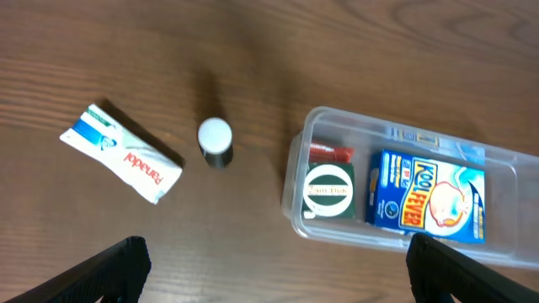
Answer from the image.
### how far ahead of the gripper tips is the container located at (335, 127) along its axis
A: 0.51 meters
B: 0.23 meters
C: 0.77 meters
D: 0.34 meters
B

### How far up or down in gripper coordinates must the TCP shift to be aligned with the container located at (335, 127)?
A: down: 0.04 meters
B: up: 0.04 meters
A

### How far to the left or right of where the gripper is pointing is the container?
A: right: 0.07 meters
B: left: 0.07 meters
A

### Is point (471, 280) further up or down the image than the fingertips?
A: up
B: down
B

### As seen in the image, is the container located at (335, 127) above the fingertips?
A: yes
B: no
A

